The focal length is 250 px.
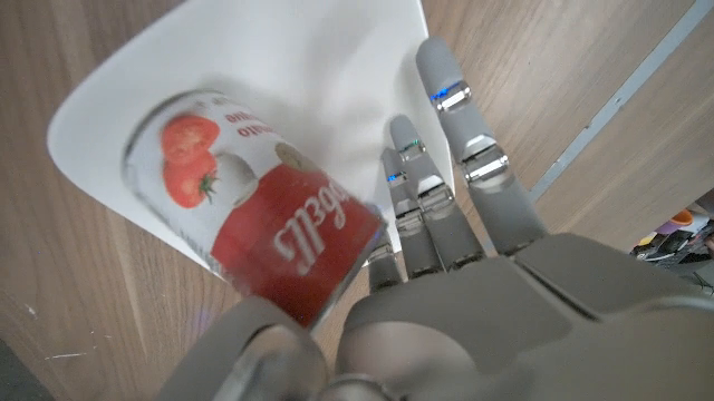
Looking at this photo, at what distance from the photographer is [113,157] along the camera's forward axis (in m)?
0.137

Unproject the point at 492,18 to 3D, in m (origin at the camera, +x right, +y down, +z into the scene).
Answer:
(0.081, -0.108, 0.150)

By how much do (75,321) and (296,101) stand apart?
0.302 m

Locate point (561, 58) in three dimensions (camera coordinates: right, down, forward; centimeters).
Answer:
(14.3, -10.0, 17.3)

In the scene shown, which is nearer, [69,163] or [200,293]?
[69,163]

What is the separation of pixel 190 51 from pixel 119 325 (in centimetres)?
28.2

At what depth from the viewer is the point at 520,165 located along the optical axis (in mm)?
228

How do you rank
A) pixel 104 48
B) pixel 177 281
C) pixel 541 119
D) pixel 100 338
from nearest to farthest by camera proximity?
1. pixel 104 48
2. pixel 541 119
3. pixel 177 281
4. pixel 100 338

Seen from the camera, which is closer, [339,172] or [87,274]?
[339,172]

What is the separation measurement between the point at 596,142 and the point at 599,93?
50mm

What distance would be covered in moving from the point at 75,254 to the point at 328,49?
0.799 ft

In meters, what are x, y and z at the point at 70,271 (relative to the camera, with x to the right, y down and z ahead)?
(-0.238, 0.044, 0.205)

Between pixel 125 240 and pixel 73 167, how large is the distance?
3.33 inches

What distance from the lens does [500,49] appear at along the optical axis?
0.162 meters

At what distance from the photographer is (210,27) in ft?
0.378

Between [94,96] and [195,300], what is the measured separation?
19.7 centimetres

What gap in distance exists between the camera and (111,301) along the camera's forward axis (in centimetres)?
23.4

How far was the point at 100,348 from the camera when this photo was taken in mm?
276

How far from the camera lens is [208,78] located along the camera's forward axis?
0.427 feet

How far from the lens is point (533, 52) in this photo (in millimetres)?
167

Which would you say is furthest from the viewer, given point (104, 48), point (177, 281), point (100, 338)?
point (100, 338)

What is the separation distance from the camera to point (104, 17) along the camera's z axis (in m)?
0.118

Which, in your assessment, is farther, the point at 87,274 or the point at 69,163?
the point at 87,274
